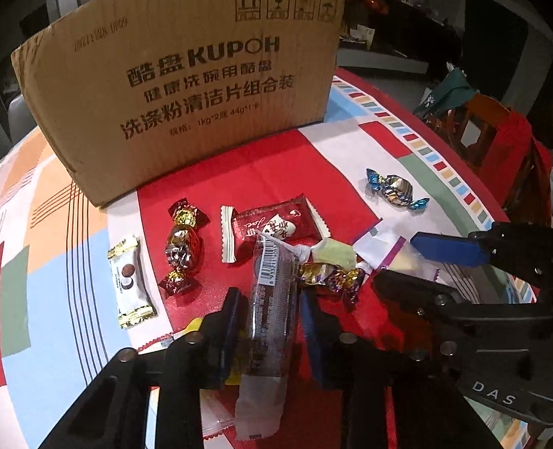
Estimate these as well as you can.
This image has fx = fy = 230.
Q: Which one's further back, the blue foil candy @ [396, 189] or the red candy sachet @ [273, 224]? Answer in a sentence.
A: The blue foil candy lies farther out.
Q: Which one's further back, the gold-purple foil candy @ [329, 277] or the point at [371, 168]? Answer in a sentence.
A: The point at [371, 168] lies farther out.
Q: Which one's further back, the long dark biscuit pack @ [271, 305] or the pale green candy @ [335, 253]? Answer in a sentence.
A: The pale green candy lies farther out.
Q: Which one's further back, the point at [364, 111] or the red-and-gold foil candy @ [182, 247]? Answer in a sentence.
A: The point at [364, 111] lies farther out.
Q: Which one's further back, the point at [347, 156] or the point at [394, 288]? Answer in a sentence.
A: The point at [347, 156] lies farther out.
